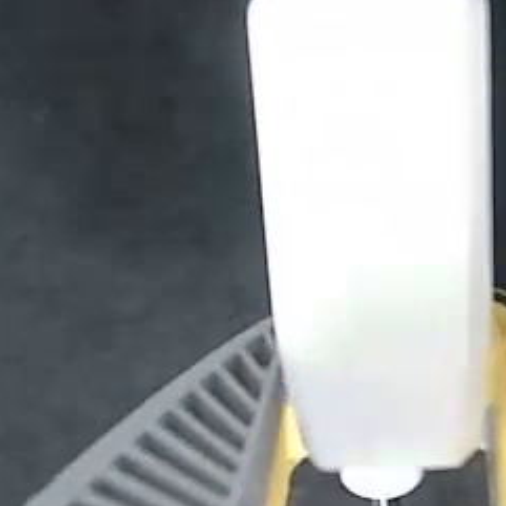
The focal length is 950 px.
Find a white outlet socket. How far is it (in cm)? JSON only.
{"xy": [374, 221], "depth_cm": 10.0}
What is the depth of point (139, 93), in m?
0.14
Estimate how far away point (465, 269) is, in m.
0.10
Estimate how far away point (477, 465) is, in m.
0.15
